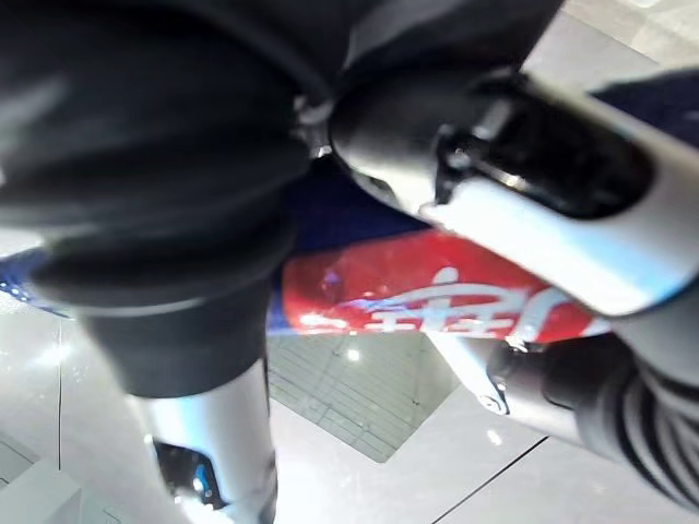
1. Of the spot at pixel (469, 198) and the spot at pixel (192, 36), which one is farther from the camera?
The spot at pixel (469, 198)
2. i need the depth for the spot at pixel (401, 68)
Roughly is fine.
65 mm
3. Tell me if the spot at pixel (194, 134) is nearer to the camera than 110 mm.
Yes
4. Give an estimate of the distance between the spot at pixel (403, 52) and the spot at pixel (401, 68). Roughly is fine.
3 mm
5. I'd like the distance from the camera to the spot at pixel (403, 52). Roughly is fine.
62 mm
6. What's the depth to the spot at pixel (164, 415)? Roughly is fine.
70 mm
